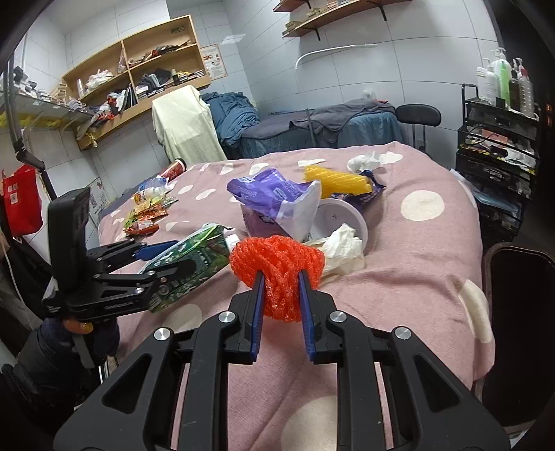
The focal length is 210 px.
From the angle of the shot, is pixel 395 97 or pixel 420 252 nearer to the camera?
pixel 420 252

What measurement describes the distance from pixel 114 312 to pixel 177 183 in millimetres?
899

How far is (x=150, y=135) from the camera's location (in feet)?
5.742

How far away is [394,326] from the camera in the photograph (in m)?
0.140

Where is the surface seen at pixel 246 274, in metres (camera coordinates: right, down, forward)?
(-0.023, 0.033, 0.135)

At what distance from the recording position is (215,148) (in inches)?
63.48

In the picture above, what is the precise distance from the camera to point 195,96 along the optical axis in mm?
1461

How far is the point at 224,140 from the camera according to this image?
6.231 ft

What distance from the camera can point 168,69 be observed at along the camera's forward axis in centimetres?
147.6

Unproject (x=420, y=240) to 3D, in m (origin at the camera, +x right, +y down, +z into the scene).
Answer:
(0.163, 0.019, 0.213)

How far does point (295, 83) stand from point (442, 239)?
226.1cm

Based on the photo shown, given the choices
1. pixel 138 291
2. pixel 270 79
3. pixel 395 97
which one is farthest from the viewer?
pixel 270 79

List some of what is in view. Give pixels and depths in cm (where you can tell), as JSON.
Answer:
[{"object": "black bin", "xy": [516, 305]}, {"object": "chair", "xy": [417, 116], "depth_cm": 96.9}, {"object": "pink polka-dot cloth", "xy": [416, 250], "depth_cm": 20.0}, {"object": "shelf cart", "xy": [495, 135]}, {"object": "red can", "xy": [173, 170], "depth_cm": 98.8}, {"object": "white lid", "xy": [334, 219], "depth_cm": 27.0}]

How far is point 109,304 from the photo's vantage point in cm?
11.7

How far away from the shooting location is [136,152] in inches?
68.29

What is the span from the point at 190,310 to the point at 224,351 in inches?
7.47

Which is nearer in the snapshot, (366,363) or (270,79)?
(366,363)

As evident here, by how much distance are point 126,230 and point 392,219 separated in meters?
0.671
